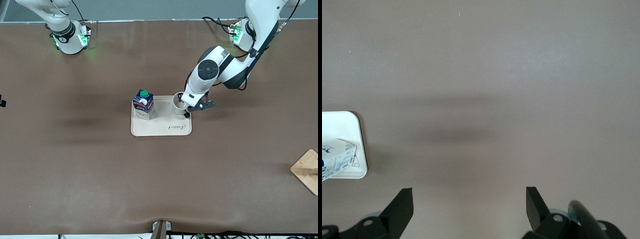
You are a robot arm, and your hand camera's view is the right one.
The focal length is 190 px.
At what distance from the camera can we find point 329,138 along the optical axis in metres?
0.596

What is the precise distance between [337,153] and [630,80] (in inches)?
31.44

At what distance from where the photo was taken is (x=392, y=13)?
0.502 metres

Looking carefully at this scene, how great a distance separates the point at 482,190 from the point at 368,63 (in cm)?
49.8

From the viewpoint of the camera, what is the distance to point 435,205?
61.9 centimetres

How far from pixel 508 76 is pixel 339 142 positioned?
53.8cm

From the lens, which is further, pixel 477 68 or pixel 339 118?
pixel 339 118

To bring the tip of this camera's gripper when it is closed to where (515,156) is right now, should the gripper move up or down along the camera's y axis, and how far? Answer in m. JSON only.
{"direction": "down", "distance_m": 0.044}

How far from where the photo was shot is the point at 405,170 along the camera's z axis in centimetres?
60.2

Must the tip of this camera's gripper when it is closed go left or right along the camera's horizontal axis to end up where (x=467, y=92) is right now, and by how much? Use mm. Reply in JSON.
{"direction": "left", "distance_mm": 30}

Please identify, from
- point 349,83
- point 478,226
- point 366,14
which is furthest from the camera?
point 478,226

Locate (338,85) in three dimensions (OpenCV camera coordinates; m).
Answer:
(-0.424, -0.103, 0.562)

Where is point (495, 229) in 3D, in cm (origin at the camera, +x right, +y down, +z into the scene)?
(4.2, 35.1, 61.6)

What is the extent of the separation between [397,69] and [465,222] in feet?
1.684

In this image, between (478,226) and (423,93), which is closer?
(423,93)

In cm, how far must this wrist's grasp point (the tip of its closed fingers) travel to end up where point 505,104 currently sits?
38.1

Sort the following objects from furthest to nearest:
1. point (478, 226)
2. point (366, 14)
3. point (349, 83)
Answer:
point (478, 226) > point (349, 83) > point (366, 14)

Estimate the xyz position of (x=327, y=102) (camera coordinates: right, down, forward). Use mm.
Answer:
(-469, -54, 578)

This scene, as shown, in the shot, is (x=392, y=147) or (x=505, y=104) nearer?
(x=505, y=104)

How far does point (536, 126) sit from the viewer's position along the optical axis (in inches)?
20.78

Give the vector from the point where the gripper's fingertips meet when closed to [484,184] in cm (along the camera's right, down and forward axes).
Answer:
(1.7, 13.5, 42.0)

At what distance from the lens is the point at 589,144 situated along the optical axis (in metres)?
0.522

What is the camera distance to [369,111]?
0.570 m

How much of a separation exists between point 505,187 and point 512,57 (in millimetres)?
375

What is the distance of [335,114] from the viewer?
1.890 ft

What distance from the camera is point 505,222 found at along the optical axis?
0.606 metres

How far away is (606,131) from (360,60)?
2.311 ft
